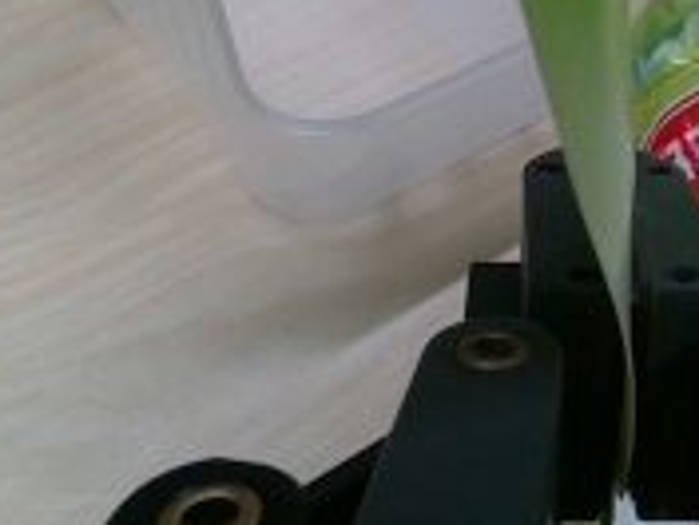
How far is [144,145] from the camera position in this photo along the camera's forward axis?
0.257 meters

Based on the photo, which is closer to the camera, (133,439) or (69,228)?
(133,439)

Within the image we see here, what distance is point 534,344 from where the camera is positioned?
0.076 m

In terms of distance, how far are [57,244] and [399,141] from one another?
9.2cm

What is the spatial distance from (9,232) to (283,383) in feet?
0.268

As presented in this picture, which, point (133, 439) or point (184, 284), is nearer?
point (133, 439)

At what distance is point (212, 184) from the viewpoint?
0.818 feet

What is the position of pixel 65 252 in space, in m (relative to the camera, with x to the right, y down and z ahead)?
(-0.069, -0.003, 0.238)

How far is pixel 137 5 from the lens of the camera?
245 mm

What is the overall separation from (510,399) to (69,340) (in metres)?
0.174

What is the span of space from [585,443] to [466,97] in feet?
0.461

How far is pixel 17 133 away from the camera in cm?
25.8

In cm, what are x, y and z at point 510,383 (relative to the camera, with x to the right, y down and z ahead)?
(1.3, 1.0, 7.1)

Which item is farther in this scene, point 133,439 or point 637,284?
point 133,439

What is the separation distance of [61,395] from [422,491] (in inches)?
6.76

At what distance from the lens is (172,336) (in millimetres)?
225

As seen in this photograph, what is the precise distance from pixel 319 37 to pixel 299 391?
0.121m

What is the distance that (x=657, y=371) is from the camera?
79 millimetres

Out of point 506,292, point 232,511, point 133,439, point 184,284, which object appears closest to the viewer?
point 232,511

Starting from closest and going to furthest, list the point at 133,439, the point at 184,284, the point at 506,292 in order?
the point at 506,292 → the point at 133,439 → the point at 184,284

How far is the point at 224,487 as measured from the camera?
0.067 meters

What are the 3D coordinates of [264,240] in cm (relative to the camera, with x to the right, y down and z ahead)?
(-2.1, -0.6, 23.9)

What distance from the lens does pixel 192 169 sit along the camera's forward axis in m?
0.252
